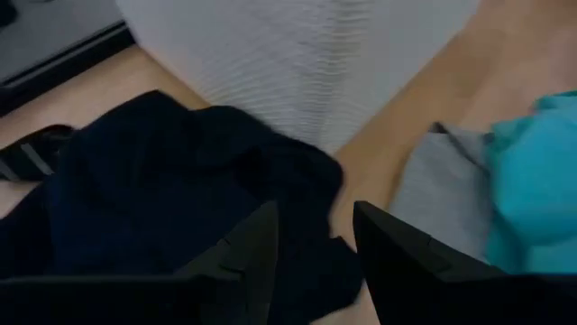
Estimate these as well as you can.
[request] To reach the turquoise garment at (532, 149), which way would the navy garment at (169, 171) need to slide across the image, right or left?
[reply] right
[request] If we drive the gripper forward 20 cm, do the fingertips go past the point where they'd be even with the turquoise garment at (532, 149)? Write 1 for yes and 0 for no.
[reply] 1
